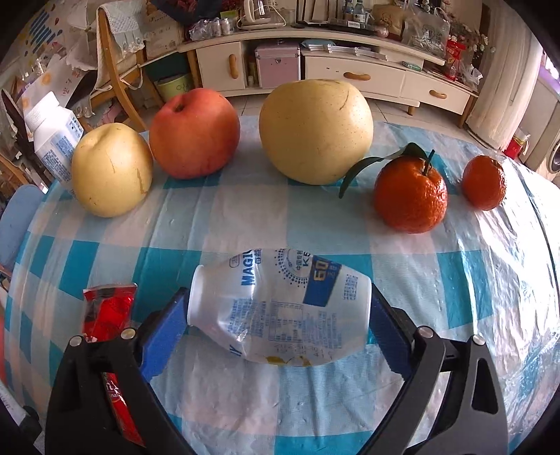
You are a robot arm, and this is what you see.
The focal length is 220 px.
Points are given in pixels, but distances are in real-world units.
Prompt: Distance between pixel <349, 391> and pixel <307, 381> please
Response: ~2.5 cm

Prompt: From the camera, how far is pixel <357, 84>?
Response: ~89.1 cm

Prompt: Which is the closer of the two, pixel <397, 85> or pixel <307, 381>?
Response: Pixel <307, 381>

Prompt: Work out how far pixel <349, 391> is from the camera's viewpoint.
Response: ~8.8 cm

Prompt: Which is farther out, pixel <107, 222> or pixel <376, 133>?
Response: Pixel <376, 133>

